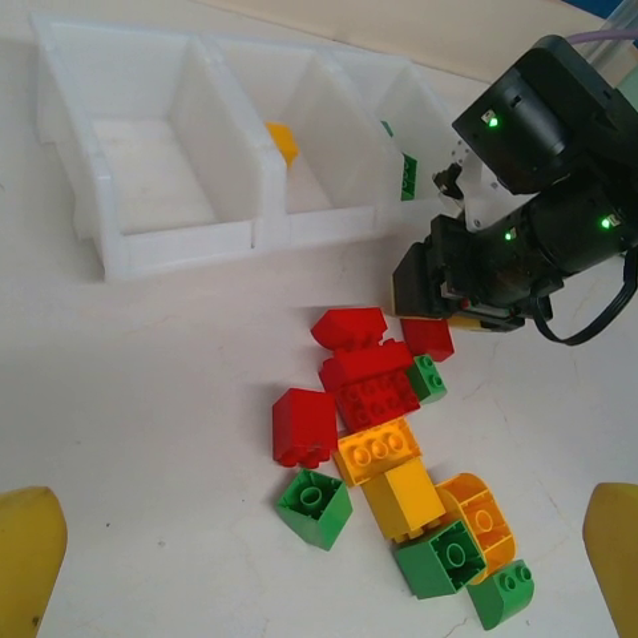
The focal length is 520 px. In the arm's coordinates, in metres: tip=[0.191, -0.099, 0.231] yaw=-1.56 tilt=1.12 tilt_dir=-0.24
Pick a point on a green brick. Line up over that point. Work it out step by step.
Green brick: pixel (315, 505)
Going straight down, the gripper lands at: (128, 620)
Gap right in the image ≈ 0.092 m
Gap up in the image ≈ 0.060 m
Image right, in the arm's axes = (cos(yaw), sin(yaw)) = (cos(-1.56), sin(-1.56)) = (0.011, -1.000)
Image up, in the arm's axes = (-sin(yaw), cos(yaw)) = (1.000, 0.011)
Move = gap right × image right + gap up × image up = 0.092 × (0.011, -1.000) + 0.060 × (1.000, 0.011) = (0.061, -0.091) m
New position = tip + move = (0.191, -0.099) + (0.061, -0.091) = (0.252, -0.190) m
Distance to move = √(0.061² + (-0.091)²) = 0.110 m
Already lined up (within 0.02 m)? 0.110 ≥ 0.02, so no
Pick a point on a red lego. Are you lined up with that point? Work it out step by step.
Red lego: pixel (303, 412)
Going straight down, the gripper lands at: (128, 620)
Gap right in the image ≈ 0.079 m
Gap up in the image ≈ 0.112 m
Image right, in the arm's axes = (cos(yaw), sin(yaw)) = (cos(-1.56), sin(-1.56)) = (0.011, -1.000)
Image up, in the arm's axes = (-sin(yaw), cos(yaw)) = (1.000, 0.011)
Move = gap right × image right + gap up × image up = 0.079 × (0.011, -1.000) + 0.112 × (1.000, 0.011) = (0.113, -0.078) m
New position = tip + move = (0.191, -0.099) + (0.113, -0.078) = (0.304, -0.177) m
Distance to move = √(0.113² + (-0.078)²) = 0.137 m
Lined up (within 0.02 m)? 0.137 ≥ 0.02, so no
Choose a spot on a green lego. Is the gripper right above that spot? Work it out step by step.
Green lego: pixel (504, 594)
Going straight down, the gripper lands at: (128, 620)
Gap right in the image ≈ 0.219 m
Gap up in the image ≈ 0.018 m
Image right, in the arm's axes = (cos(yaw), sin(yaw)) = (cos(-1.56), sin(-1.56)) = (0.011, -1.000)
Image up, in the arm's axes = (-sin(yaw), cos(yaw)) = (1.000, 0.011)
Move = gap right × image right + gap up × image up = 0.219 × (0.011, -1.000) + 0.018 × (1.000, 0.011) = (0.020, -0.219) m
New position = tip + move = (0.191, -0.099) + (0.020, -0.219) = (0.211, -0.318) m
Distance to move = √(0.020² + (-0.219)²) = 0.220 m
Lined up (within 0.02 m)? 0.220 ≥ 0.02, so no
